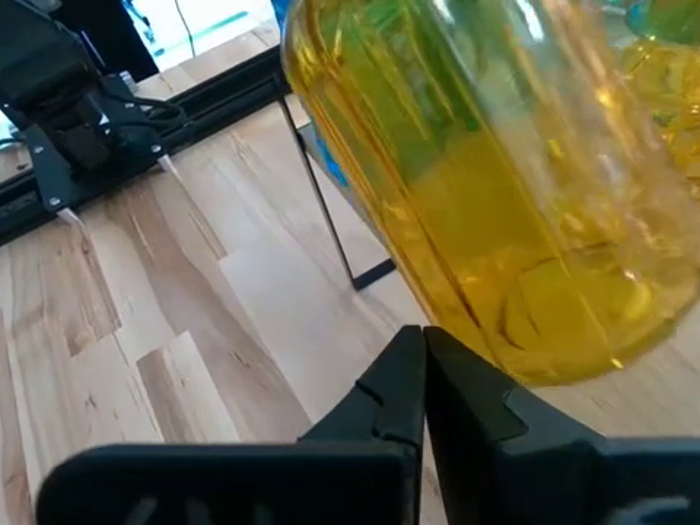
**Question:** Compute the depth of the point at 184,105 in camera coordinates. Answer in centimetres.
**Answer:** Estimated at 54.8 cm.

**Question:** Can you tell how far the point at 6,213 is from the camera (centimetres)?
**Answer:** The depth is 48.6 cm.

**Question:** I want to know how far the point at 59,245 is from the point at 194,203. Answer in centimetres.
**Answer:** Roughly 13.7 cm.

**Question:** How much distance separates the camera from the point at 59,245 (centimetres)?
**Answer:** I'd estimate 47.3 cm.

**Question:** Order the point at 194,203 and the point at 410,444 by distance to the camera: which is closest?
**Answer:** The point at 410,444 is nearer the lens.

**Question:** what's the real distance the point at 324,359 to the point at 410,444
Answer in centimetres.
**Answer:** The distance is about 28.1 cm.

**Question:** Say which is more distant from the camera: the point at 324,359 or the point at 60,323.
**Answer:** The point at 60,323 is more distant.

